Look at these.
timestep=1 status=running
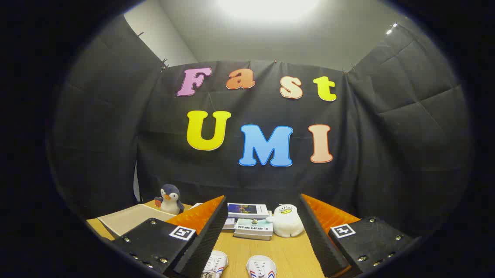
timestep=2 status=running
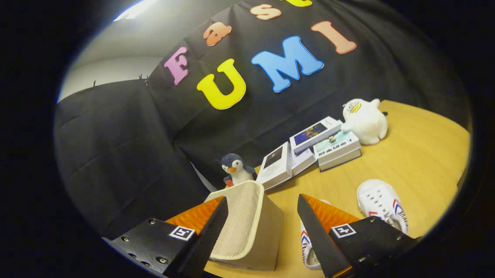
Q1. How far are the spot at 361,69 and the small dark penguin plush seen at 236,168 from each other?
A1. 95.0 cm.

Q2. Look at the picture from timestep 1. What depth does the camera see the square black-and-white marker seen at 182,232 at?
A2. 6.4 cm.

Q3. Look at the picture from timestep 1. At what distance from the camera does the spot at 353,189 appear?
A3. 74.9 cm.

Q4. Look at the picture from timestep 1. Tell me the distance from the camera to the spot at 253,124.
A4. 98.0 cm.

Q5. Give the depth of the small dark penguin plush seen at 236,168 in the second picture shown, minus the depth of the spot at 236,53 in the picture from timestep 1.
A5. -158.0 cm.

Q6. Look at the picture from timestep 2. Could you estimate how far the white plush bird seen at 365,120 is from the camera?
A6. 36.2 cm.

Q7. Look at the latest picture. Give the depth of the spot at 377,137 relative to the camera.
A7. 34.8 cm.

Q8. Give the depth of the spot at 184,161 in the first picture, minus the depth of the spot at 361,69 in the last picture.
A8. 42.6 cm.

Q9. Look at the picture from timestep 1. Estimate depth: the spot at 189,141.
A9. 98.9 cm.

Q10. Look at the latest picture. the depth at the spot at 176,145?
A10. 111.0 cm.

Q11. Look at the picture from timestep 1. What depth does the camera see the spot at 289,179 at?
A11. 88.9 cm.

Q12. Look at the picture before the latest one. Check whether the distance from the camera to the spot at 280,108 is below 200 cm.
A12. Yes.

